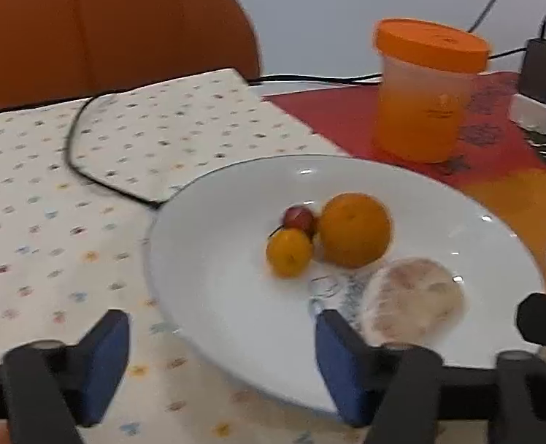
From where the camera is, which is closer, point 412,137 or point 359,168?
point 359,168

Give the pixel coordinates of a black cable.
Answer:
[68,155]

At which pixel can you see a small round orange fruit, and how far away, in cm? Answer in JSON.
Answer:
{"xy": [287, 253], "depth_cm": 28.9}

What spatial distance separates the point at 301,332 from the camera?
26.6cm

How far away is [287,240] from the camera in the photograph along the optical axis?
290 millimetres

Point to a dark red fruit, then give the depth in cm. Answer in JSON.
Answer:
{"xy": [298, 218], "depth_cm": 31.0}

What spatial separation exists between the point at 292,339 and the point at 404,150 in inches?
10.05

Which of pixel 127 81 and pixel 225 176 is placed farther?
pixel 127 81

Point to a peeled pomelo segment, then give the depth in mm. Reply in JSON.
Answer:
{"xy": [414, 301], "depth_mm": 269}

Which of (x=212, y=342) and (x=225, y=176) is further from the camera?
(x=225, y=176)

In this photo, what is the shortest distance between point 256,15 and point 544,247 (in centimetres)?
122.0

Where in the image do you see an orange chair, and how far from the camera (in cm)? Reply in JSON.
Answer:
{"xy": [85, 20], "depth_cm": 63.3}

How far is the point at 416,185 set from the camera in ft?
1.12

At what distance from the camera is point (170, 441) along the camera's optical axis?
0.21m

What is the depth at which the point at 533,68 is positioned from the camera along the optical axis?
54.9 centimetres

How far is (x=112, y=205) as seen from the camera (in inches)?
13.64

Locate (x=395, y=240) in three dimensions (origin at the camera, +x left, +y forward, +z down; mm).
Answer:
(-76, 331, 12)

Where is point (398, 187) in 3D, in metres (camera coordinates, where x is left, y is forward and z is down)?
(-0.081, 0.343, -0.022)

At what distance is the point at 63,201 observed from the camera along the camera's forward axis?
347 millimetres

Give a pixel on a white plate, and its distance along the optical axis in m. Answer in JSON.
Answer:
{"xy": [224, 282], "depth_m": 0.282}

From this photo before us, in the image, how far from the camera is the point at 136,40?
0.68 m

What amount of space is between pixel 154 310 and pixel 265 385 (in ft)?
0.32

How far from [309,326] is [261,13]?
1282 millimetres
